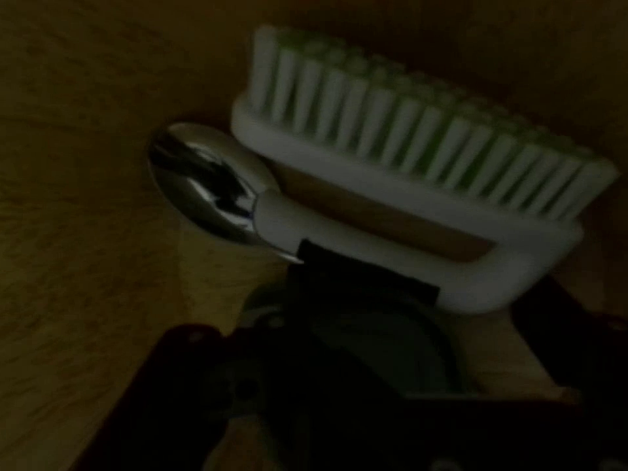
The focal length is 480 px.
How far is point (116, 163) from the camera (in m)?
0.155
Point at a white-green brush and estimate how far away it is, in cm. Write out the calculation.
Position in the image: (364, 123)
Edge pixels: (233, 113), (572, 246)
Size in the image = √((572 − 233)² + (246 − 113)²) = 364 px
True size ≈ 9.7 cm
Depth = focal length × true size ÷ size in the image = 480 × 9.7 ÷ 364 = 12.8 cm
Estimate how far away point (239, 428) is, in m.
0.194
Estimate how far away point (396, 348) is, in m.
0.156
